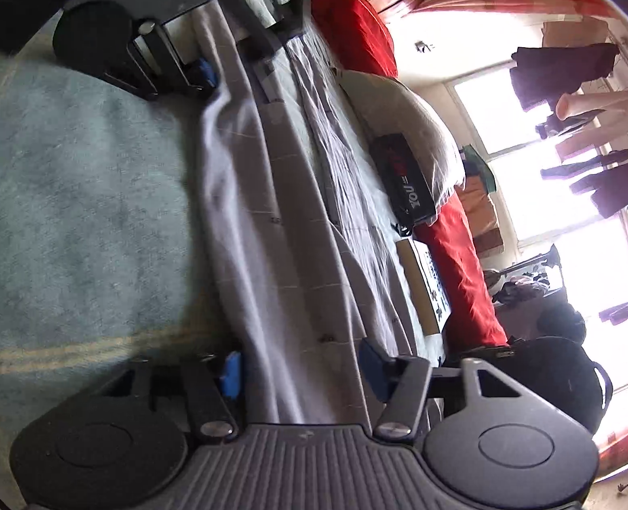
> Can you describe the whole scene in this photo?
A grey piece of fabric lies stretched across a greenish-grey covered surface, with black gripper parts at the top and bottom of the view. Beyond it are red cushion-like items, a pale pillow, a black case and a boxy, book-like item. In the background, clothes hang in front of bright windows.
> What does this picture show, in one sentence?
It shows a tilted, close-up view of a grey cloth on a covered surface between black gripper parts, in a room with hanging laundry.
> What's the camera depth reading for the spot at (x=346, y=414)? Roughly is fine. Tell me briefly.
Roughly 7 inches from the viewpoint.
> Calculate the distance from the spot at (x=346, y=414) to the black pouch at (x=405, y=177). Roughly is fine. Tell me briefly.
About 21 inches, straight-line.
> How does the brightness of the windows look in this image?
The windows are overexposed and look almost pure white.
